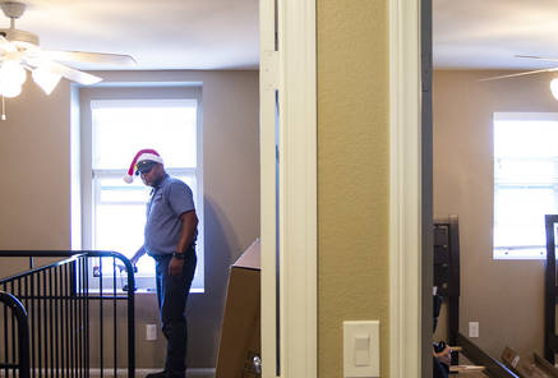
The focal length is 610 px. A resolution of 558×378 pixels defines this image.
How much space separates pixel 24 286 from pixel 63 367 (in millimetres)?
800

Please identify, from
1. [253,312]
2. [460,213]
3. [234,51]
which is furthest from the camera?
[460,213]

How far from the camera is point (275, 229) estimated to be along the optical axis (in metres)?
1.40

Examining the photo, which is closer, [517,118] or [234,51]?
[234,51]

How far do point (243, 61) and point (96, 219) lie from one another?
196cm

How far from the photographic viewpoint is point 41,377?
4.01m

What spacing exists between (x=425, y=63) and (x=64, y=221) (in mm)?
4452

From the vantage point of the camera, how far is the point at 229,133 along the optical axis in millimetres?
5282

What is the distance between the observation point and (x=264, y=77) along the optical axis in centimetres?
141

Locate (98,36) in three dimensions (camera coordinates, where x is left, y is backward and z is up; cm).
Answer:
(122, -424, 104)

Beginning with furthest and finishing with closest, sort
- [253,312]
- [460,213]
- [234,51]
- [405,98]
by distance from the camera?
[460,213], [234,51], [253,312], [405,98]

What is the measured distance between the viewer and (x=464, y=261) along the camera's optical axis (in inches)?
213

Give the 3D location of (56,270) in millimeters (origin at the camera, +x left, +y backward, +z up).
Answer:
(1557, -4347, -575)

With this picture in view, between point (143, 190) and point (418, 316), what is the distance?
4481mm

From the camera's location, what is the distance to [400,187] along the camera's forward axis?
4.30 ft

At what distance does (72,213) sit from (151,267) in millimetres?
820

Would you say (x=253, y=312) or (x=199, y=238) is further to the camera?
(x=199, y=238)

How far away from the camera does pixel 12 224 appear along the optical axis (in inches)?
210

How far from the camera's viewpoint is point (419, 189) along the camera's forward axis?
1.32 m

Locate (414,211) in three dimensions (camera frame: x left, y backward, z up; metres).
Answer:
(-0.30, -1.31, -0.05)

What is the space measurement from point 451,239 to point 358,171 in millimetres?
4232

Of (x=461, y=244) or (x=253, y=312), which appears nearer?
(x=253, y=312)

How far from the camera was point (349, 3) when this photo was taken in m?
1.32
